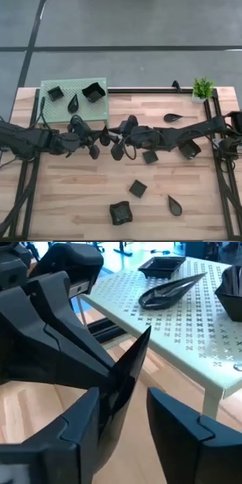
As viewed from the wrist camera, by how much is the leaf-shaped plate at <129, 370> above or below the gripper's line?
It's 13 millimeters up.

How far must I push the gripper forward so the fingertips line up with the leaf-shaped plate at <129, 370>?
6 millimeters from the fingertips.

